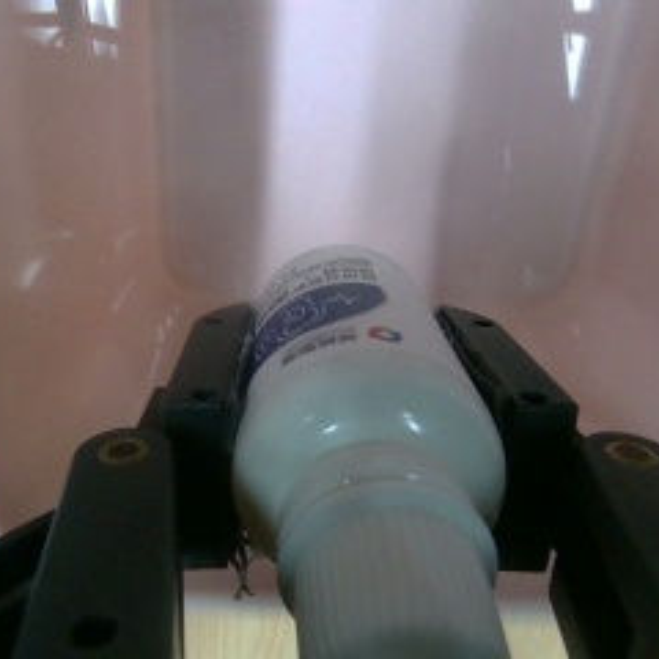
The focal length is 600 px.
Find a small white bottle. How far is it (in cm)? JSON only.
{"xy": [369, 459], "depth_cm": 6.4}
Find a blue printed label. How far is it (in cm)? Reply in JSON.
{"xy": [325, 306], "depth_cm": 8.7}
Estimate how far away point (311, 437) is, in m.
0.069
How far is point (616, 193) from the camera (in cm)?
19.2
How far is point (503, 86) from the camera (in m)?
0.180
